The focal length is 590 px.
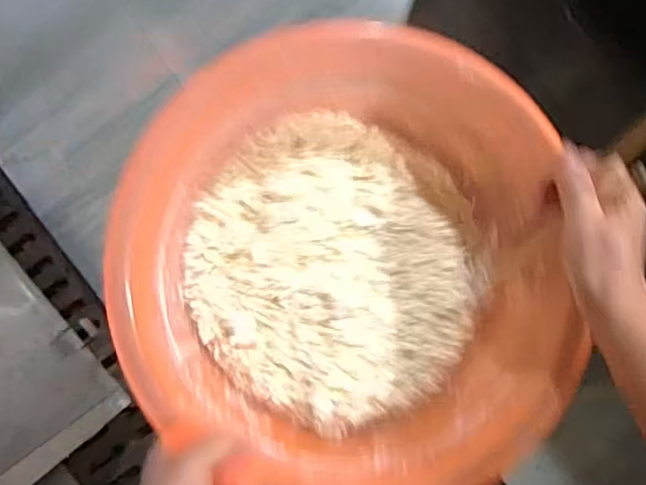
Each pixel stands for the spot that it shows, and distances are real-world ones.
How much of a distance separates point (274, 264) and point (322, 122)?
0.444 ft

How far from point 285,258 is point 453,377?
0.647 feet

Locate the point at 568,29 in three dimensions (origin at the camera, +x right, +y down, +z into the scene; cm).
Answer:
(46.5, -39.8, 111.5)

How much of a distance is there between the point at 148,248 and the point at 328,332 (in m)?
0.164

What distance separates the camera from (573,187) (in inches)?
16.13

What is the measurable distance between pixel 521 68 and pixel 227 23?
60.1 cm

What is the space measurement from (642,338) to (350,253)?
242 millimetres

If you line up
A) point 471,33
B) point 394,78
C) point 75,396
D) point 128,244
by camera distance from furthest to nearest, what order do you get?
point 471,33, point 75,396, point 394,78, point 128,244

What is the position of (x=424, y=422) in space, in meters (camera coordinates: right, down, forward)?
(0.093, 0.166, 0.522)

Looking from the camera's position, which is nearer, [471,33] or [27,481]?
[27,481]

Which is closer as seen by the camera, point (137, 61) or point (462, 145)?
point (462, 145)

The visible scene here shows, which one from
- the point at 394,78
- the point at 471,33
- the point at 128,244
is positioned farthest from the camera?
the point at 471,33

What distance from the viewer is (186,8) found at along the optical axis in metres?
1.207

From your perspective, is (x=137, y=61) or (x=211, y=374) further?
(x=137, y=61)

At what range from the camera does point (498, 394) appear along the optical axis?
0.483 m

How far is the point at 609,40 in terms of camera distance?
108.8 cm

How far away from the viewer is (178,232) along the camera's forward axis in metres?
0.501

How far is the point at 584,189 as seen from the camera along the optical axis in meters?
0.406

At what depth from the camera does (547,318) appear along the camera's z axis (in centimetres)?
47.8

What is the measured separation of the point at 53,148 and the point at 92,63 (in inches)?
7.43

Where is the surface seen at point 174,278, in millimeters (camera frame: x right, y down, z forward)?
(-125, 32, 500)

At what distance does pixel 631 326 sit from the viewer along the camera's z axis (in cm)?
37.5

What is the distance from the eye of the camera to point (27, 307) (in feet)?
3.569
